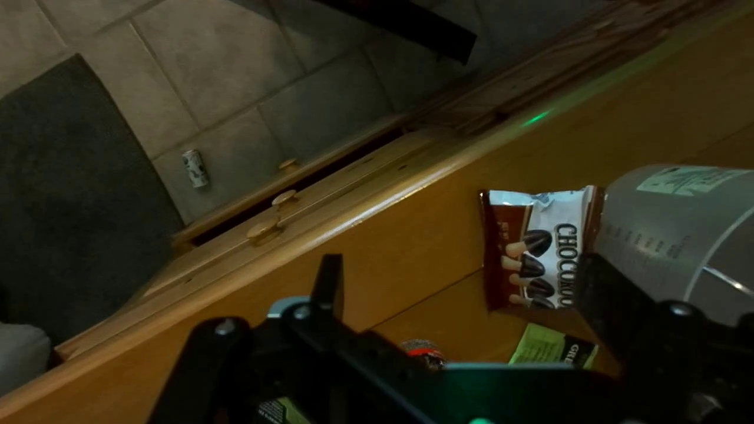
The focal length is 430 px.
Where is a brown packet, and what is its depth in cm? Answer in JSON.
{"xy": [540, 225], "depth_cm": 30.6}
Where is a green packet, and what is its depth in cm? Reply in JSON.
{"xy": [545, 345], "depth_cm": 36.2}
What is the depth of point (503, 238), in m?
0.314
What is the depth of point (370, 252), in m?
0.327
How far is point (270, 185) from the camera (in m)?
0.865
